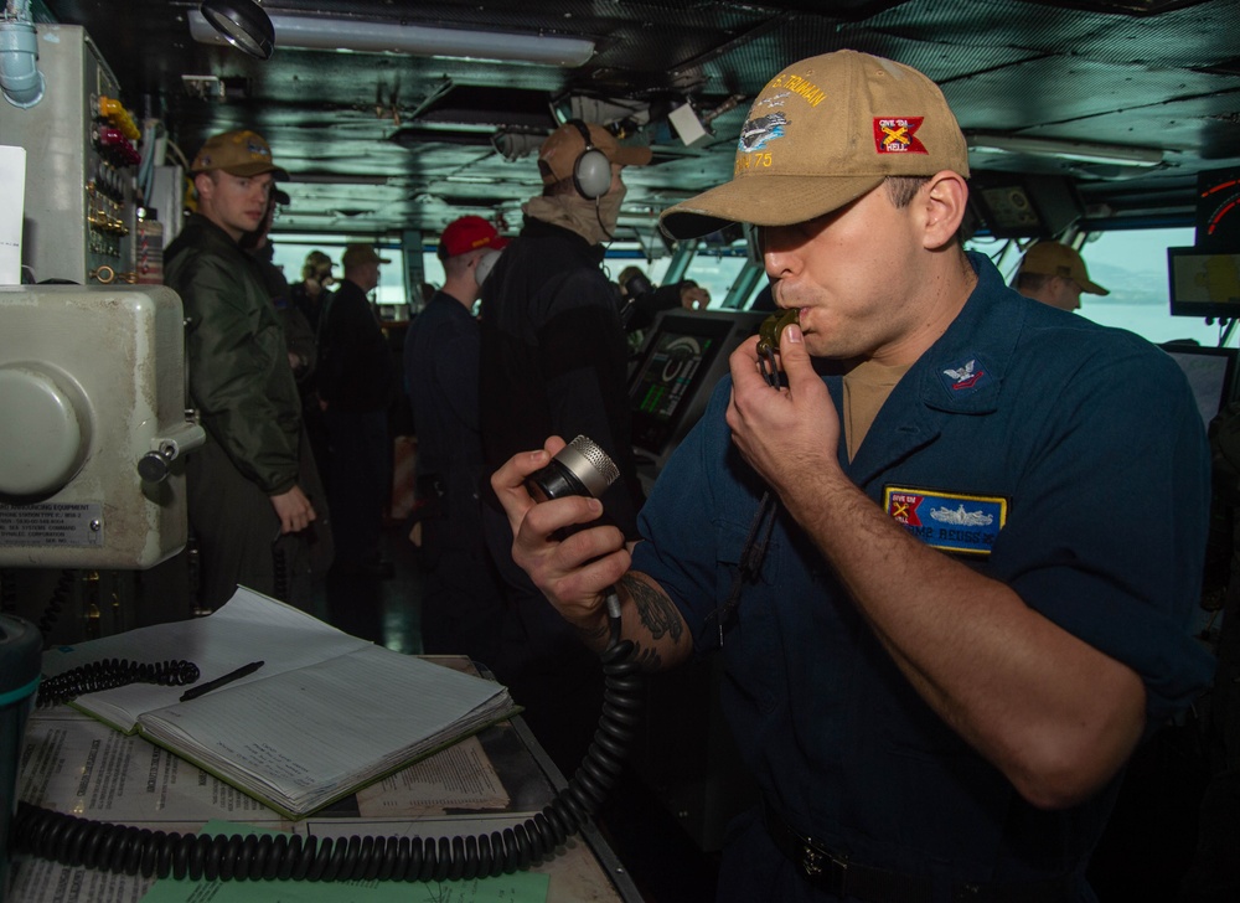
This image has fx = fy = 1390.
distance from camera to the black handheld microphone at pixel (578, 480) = 44.9 in.
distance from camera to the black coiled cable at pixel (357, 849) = 42.7 in.
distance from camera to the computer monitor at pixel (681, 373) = 105.6 in.
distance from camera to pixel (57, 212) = 56.1 in.
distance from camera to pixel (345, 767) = 46.7 in.
